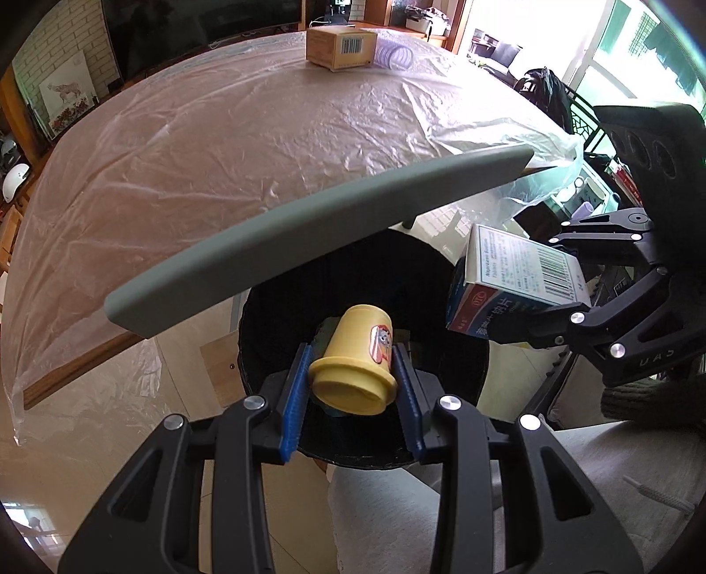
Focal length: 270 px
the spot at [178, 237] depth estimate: 11.9 cm
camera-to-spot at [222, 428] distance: 6.4 cm
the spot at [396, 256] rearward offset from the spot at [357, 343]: 18.0 cm
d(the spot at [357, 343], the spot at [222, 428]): 5.8 cm
